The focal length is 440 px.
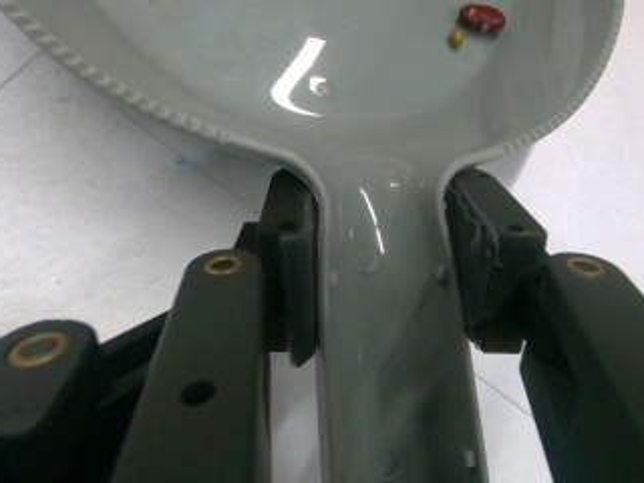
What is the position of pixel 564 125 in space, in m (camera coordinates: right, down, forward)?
(0.085, -0.041, 0.148)

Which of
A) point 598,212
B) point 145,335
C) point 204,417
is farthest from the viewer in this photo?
point 598,212

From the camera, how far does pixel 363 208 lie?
9.1 cm

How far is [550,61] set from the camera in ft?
0.387

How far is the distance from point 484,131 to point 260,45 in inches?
2.47

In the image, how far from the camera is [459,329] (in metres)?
0.083

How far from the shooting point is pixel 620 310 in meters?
0.062

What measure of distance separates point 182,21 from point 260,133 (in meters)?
0.039

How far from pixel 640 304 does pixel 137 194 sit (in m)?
0.110

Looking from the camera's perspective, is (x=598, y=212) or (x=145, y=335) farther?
(x=598, y=212)

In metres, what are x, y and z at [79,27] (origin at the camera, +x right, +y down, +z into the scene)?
(-0.049, -0.043, 0.091)

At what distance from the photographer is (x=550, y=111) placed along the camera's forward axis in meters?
0.102

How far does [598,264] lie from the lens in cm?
7.4

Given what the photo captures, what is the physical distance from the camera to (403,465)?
0.072m

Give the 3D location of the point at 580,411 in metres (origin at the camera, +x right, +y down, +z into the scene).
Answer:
(0.036, 0.024, 0.058)

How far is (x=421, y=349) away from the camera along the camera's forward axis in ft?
0.265

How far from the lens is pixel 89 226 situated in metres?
0.110

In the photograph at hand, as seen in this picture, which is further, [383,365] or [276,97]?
[276,97]

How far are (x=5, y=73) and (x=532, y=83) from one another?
0.134 meters

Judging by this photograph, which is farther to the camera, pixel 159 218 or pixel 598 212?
pixel 598 212

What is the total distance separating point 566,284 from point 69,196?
11.0 centimetres

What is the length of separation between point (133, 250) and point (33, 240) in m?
0.022

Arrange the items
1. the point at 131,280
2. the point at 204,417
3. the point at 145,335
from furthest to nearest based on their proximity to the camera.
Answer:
the point at 131,280 > the point at 145,335 > the point at 204,417
